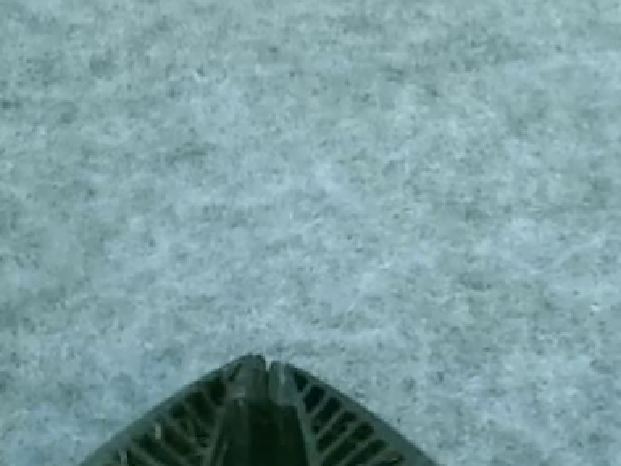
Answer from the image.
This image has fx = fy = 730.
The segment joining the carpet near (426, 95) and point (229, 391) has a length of 95 mm.
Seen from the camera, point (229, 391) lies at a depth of 116 mm.
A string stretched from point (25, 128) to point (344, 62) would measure 81 mm.
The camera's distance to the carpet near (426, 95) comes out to 178 mm.
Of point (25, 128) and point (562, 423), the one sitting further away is point (25, 128).
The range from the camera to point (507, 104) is 176 mm.
